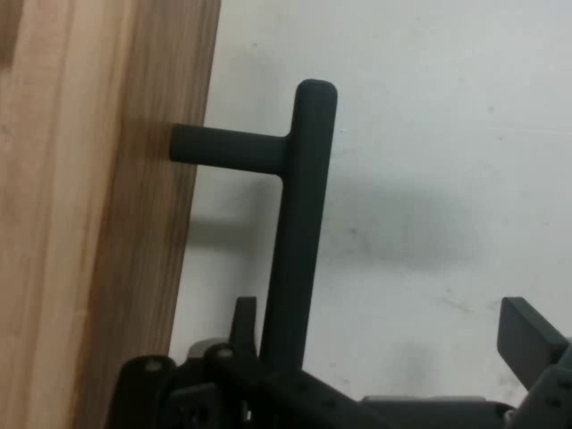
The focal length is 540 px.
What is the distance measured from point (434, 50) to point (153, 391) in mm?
219

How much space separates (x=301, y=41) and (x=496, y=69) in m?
0.096

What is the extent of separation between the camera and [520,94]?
26.4cm

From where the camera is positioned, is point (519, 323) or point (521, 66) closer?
point (519, 323)

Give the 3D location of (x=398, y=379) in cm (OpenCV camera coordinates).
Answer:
(5.2, 7.8, 25.4)

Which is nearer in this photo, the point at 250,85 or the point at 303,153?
the point at 303,153

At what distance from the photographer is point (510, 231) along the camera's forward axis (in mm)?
259

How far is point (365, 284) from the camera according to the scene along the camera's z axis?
258 mm

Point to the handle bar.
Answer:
(300, 232)

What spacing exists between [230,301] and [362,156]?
0.311 feet

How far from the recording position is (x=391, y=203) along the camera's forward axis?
26.1 centimetres

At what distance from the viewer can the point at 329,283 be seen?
258 mm

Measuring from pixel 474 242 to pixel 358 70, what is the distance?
0.330ft

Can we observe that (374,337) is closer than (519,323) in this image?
No

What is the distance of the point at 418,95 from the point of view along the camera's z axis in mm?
265

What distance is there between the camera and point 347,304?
0.844ft

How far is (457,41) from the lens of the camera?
0.267 metres

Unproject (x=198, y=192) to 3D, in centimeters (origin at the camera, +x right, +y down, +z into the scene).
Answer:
(-4.3, -1.0, 26.3)
